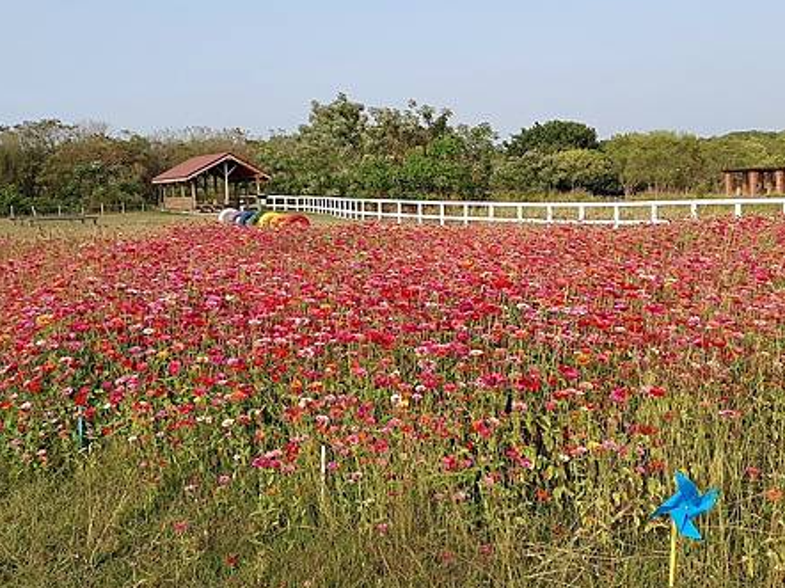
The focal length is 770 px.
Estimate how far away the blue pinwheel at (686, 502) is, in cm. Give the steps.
Edges: (714, 489), (687, 538)
Real span ≈ 18.3 cm
Apparent span = √((714 - 687)² + (538 - 489)²) = 56 px
Distance from the camera = focal length · real span / apparent span = 770 · 18.3 / 56 = 251.6 cm
